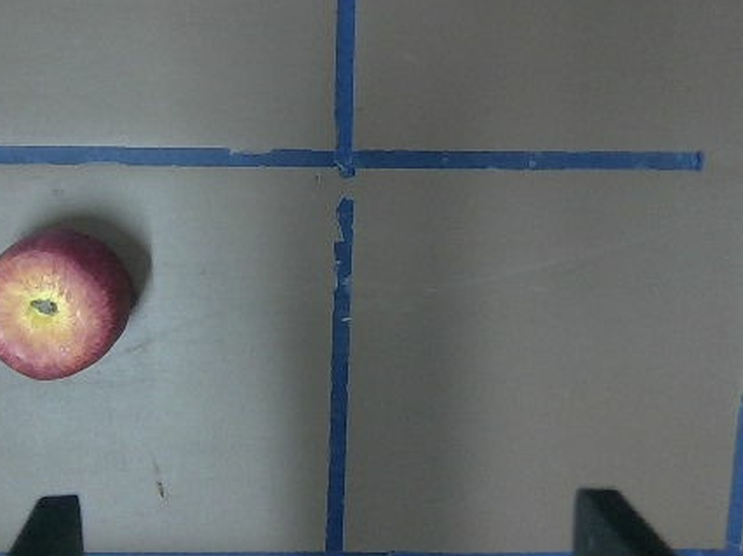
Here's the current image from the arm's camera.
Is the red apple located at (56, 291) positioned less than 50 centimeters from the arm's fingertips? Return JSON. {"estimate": true}
